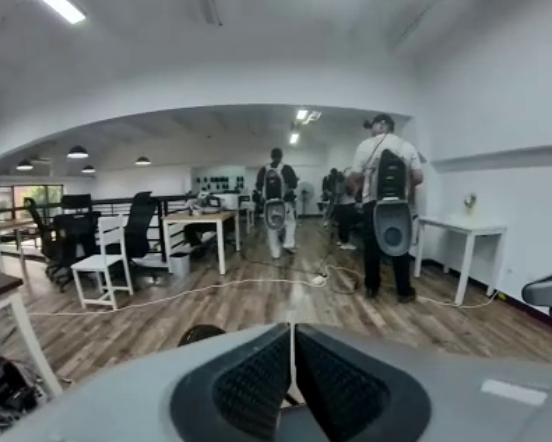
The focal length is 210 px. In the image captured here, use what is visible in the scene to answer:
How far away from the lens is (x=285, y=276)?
2599 mm

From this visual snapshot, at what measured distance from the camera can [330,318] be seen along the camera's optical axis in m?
1.649

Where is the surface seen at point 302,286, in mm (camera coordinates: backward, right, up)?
(-2297, 293, -734)

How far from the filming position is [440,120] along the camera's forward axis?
2.141 m

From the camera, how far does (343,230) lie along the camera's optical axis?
378.3 centimetres

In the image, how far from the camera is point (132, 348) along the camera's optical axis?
1226 mm

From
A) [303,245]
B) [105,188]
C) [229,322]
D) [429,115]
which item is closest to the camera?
[229,322]

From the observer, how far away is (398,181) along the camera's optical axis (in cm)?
152.5

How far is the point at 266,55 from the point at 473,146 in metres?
2.798

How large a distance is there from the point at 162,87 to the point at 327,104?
7.362 ft

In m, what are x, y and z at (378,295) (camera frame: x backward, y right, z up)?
(-1.954, 1.040, -0.775)

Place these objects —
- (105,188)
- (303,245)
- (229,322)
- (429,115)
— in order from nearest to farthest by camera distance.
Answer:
(229,322) < (429,115) < (303,245) < (105,188)

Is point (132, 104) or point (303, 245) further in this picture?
point (303, 245)

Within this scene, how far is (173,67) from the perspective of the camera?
2.393 m

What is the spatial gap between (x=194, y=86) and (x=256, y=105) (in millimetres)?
879

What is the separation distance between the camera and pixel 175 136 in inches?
187.47

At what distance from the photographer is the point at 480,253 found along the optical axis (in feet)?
5.925

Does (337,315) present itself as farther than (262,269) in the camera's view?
No

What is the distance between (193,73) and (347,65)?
82.11 inches

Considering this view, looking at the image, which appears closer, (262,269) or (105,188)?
(262,269)

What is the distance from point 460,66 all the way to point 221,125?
4.734 m

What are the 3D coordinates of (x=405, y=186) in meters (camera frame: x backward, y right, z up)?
(-1.525, 1.055, 0.282)

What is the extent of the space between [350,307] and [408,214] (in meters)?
0.982
